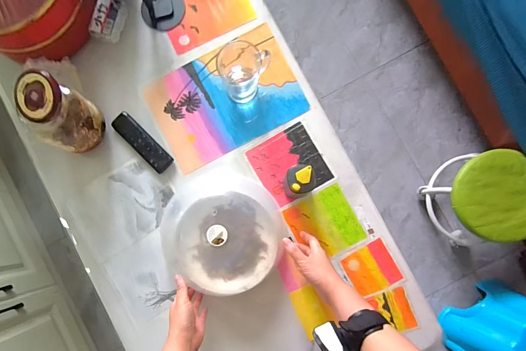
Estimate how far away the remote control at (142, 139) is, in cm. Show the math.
Opposite edges: (116, 116), (168, 168)
Actual size across the view ≈ 15.3 cm
Size in pixels = √((168 − 116)² + (168 − 116)²) = 74 px
Focal length ≈ 300 px
Distance from the camera = focal length × actual size ÷ size in pixels = 300 × 15.3 ÷ 74 = 62.0 cm
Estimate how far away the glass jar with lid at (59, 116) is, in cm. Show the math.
Opposite edges: (14, 83), (101, 141)
Actual size across the view ≈ 19.4 cm
Size in pixels = √((101 − 14)² + (141 − 83)²) = 105 px
Distance from the camera = focal length × actual size ÷ size in pixels = 300 × 19.4 ÷ 105 = 55.4 cm
